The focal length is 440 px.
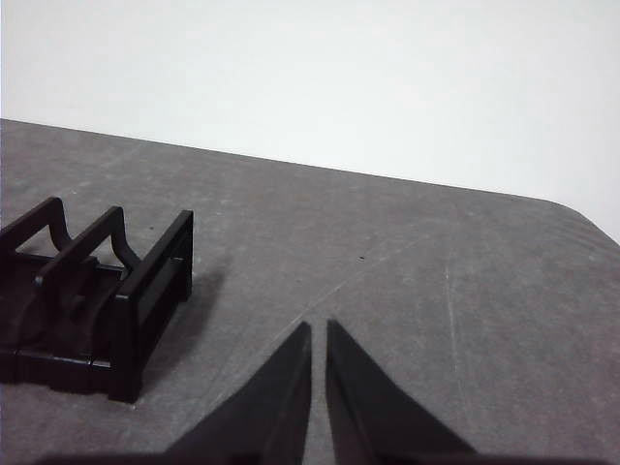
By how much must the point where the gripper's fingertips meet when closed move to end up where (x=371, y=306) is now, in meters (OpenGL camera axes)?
(0.047, -0.039, -0.270)

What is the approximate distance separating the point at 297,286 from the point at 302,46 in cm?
40.5

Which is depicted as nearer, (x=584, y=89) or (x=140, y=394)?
(x=140, y=394)

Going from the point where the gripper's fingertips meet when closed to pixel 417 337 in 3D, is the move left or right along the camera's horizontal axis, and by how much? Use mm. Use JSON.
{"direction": "right", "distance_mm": 82}

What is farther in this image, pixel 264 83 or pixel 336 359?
pixel 264 83

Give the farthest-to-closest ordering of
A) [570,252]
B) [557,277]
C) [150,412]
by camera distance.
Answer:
[570,252]
[557,277]
[150,412]

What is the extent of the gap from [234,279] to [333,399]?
308 mm

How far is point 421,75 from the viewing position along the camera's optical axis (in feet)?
2.150

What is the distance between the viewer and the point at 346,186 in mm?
668

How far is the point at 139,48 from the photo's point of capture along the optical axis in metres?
0.662

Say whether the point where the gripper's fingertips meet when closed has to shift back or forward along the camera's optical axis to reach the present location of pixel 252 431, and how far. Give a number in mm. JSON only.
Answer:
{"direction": "back", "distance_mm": 52}

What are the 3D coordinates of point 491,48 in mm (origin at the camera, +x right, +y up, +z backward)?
(251, 263, -634)

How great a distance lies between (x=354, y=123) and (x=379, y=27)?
0.459ft

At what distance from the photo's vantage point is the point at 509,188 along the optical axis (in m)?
0.722

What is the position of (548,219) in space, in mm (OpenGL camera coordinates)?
(354, 18, -672)

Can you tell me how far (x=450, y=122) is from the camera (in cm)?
68.2

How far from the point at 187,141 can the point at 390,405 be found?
703mm

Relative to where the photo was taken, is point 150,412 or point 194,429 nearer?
point 194,429

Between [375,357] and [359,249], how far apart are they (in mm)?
173

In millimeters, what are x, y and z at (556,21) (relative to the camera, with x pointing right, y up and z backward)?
(335, 294, -614)

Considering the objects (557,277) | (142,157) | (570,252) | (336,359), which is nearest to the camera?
(336,359)

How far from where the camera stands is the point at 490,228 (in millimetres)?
604

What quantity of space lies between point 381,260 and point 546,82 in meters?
0.407

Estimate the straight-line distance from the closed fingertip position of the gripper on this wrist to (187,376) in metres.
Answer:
0.201

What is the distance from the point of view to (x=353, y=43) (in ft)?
2.106

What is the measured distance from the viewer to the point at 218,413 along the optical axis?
0.077 metres

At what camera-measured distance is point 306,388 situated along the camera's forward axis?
10.6cm
